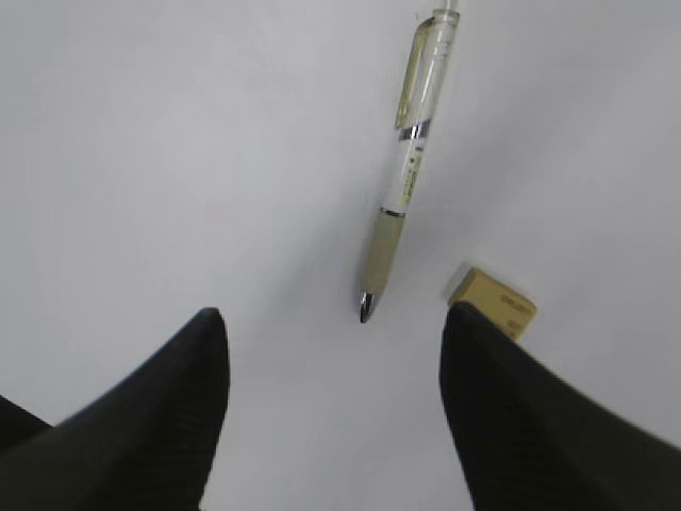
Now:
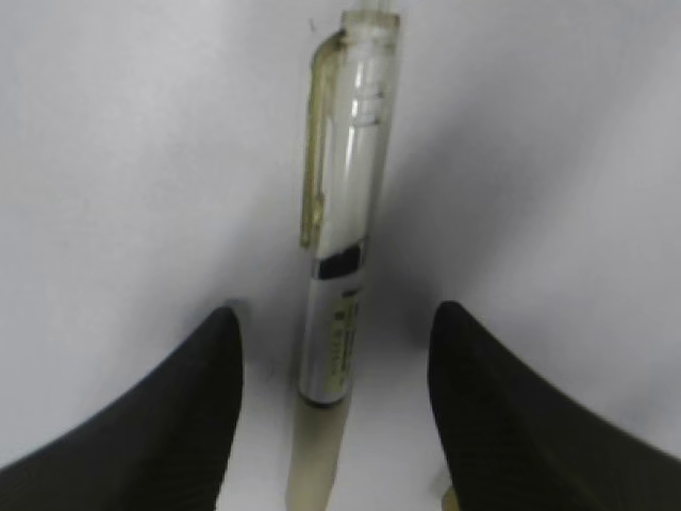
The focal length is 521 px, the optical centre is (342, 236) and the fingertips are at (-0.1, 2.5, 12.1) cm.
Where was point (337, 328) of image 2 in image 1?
[409, 167]
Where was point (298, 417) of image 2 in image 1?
[378, 222]
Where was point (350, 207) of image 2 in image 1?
[425, 101]
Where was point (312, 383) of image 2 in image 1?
[390, 200]
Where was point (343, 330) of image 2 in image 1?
[412, 170]
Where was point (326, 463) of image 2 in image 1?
[389, 252]
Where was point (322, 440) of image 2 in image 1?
[391, 236]
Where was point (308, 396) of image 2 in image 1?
[387, 208]
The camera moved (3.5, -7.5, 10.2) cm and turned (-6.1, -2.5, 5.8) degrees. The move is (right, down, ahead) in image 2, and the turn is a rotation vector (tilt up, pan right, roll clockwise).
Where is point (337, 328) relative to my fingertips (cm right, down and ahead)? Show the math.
In image 1: (409, 167)
Lens distortion: small
With the camera's turn undone = (409, 167) rotated by (6.1, 2.5, -5.8) degrees = (423, 101)
Parallax in y = 101 - 328 = -227 px
Pixels from centre = 101 - 236 = -135 px
Depth = (focal length * move down - pixels from centre * move ahead) / parallax = (521 * (-7.5) - (-135) * 10.2) / (-227) = (-3907.5 - (-1377)) / (-227) = -2530.5 / (-227) = 11.1 cm
Right of the camera = (x - centre x) * depth / focal length = (337 - 342) * 11.1 / 521 = -0.1 cm
Down from the camera = (y - centre y) * depth / focal length = (328 - 236) * 11.1 / 521 = 2.0 cm
From the fingertips = (right, down, depth) - fingertips = (-0.1, 2.0, 11.1) - (-0.1, 2.5, 12.1) = (0.0, -0.5, -1.0) cm
Would the fingertips close on that exact spot? yes
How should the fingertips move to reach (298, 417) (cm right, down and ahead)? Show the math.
In image 1: (378, 222)
Lens distortion: small
With the camera's turn undone = (378, 222) rotated by (6.1, 2.5, -5.8) degrees = (397, 161)
Parallax in y = 161 - 417 = -256 px
Pixels from centre = 161 - 236 = -75 px
Depth = (focal length * move down - pixels from centre * move ahead) / parallax = (521 * (-7.5) - (-75) * 10.2) / (-256) = (-3907.5 - (-765)) / (-256) = -3142.5 / (-256) = 12.3 cm
Right of the camera = (x - centre x) * depth / focal length = (298 - 342) * 12.3 / 521 = -1.0 cm
Down from the camera = (y - centre y) * depth / focal length = (417 - 236) * 12.3 / 521 = 4.3 cm
From the fingertips = (right, down, depth) - fingertips = (-1.0, 4.3, 12.3) - (-0.1, 2.5, 12.1) = (-0.9, 1.8, 0.2) cm
Would the fingertips close on that exact spot? maybe
